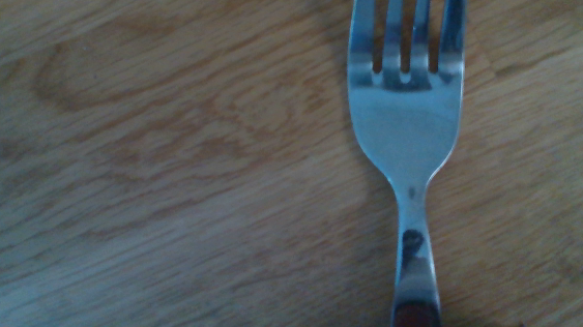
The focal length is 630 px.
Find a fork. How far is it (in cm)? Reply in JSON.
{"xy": [404, 114], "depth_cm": 14.9}
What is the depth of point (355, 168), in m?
0.151
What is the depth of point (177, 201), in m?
0.151
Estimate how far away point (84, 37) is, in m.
0.157
